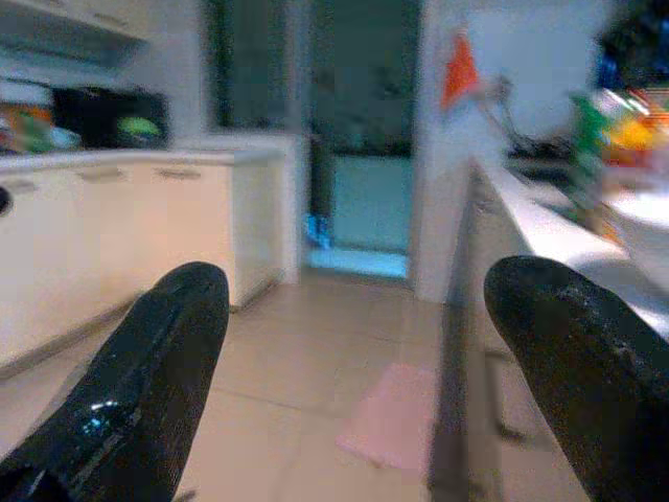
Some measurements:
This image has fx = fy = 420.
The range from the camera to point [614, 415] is 64 mm.
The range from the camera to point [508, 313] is 91 mm.
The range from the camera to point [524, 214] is 601 mm.
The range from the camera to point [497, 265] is 96 mm.
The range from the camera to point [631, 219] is 288 mm.
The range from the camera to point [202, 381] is 82 mm.
